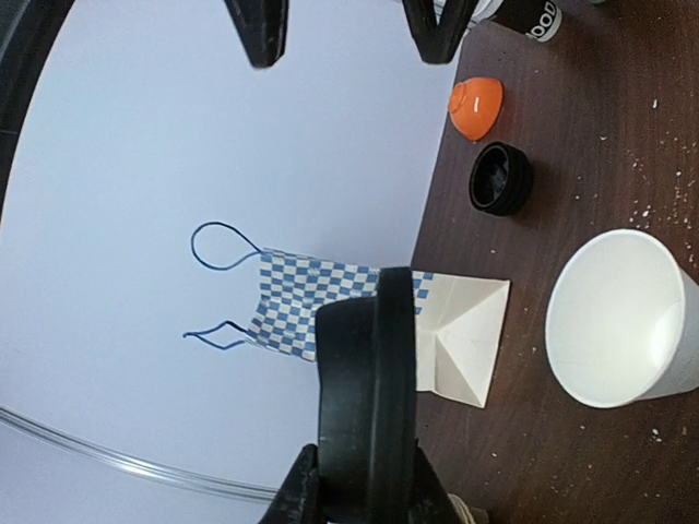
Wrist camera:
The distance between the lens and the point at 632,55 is 25 centimetres.
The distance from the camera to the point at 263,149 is 68 centimetres.
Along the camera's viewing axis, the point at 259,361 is 71 centimetres out.
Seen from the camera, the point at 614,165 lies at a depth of 28 centimetres.
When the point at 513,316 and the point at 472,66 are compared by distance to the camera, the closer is the point at 513,316.
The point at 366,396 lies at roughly 8 centimetres from the camera.
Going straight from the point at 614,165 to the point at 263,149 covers 60 centimetres.
